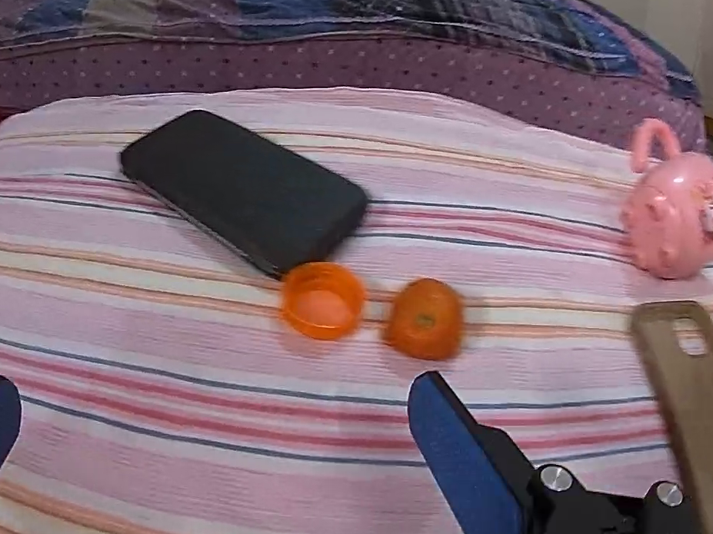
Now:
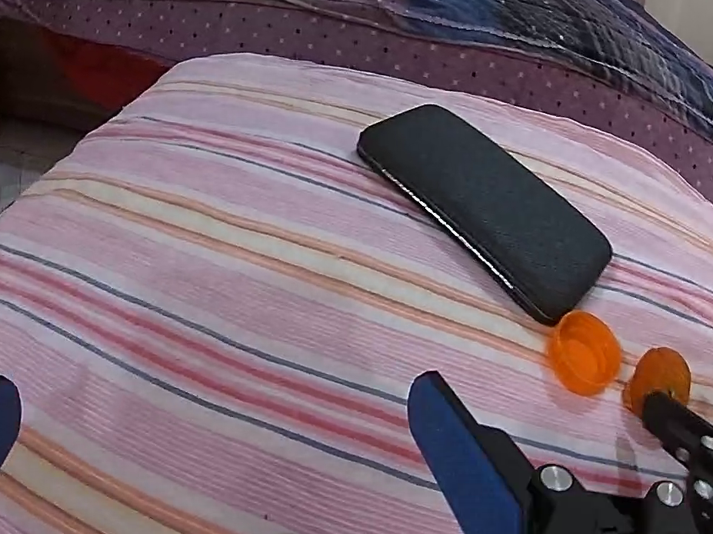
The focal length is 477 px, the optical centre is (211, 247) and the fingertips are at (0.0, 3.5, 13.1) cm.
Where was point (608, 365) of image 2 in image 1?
[352, 307]
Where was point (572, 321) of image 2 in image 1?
[306, 274]
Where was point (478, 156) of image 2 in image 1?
[229, 145]
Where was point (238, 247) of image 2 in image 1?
[11, 268]
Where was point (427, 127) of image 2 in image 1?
[182, 132]
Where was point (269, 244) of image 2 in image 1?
[34, 261]
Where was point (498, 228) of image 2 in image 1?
[237, 205]
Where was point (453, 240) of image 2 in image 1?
[193, 225]
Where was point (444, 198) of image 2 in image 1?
[188, 191]
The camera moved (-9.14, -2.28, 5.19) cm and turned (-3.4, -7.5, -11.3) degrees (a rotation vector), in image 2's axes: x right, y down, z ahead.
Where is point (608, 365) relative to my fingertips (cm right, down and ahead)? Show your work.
Same point in image 1: (352, 307)
Lens distortion: too large to triangulate
Estimated depth ≈ 15.5 cm
Right of the camera ≈ 18.1 cm
Down from the camera ≈ 5.4 cm
From the fingertips = (right, down, depth) - fingertips = (18.1, 5.4, 15.5) - (0.0, 3.5, 13.1) = (18.1, 1.9, 2.4) cm
If I closed now, would that point be between the fingertips? no
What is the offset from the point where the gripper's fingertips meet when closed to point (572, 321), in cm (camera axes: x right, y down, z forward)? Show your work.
Same point in image 1: (306, 274)
Lens distortion: too large to triangulate
Estimated depth ≈ 17.1 cm
Right of the camera ≈ 16.7 cm
Down from the camera ≈ 3.4 cm
From the fingertips = (right, down, depth) - fingertips = (16.7, 3.4, 17.1) - (0.0, 3.5, 13.1) = (16.7, -0.1, 4.0) cm
If I closed now, would that point be between the fingertips? no
